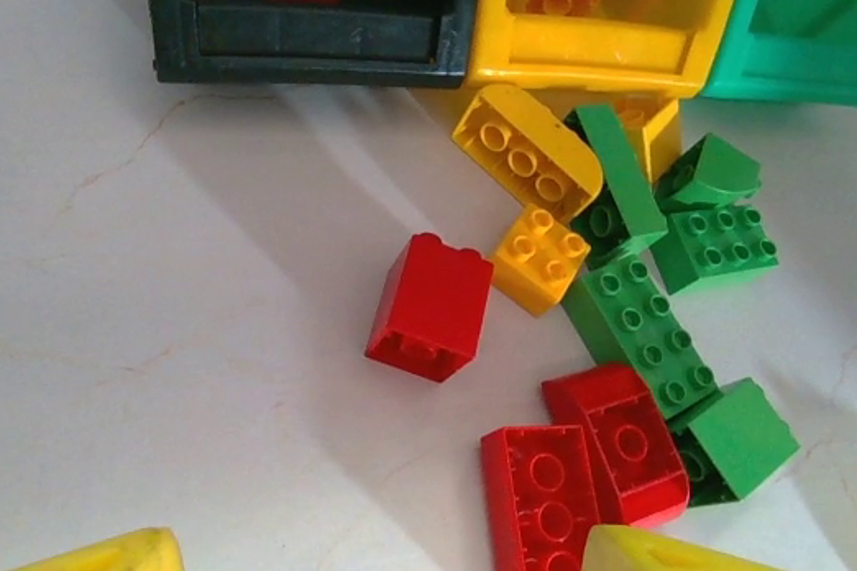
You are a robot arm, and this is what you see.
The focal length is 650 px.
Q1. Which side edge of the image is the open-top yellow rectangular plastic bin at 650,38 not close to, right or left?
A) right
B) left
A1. B

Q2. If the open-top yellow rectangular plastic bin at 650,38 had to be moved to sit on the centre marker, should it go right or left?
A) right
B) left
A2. B

